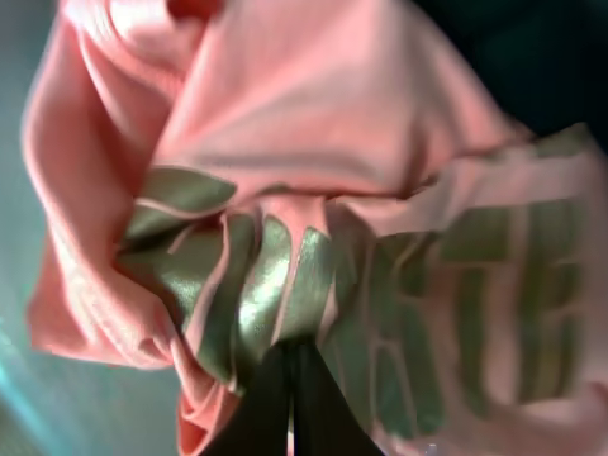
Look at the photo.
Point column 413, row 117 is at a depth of 15.8 cm.
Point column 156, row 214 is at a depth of 14.2 cm.
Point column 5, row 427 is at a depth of 24.1 cm.
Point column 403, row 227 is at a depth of 16.0 cm.
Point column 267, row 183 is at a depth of 14.7 cm.
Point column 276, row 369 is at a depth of 7.9 cm.
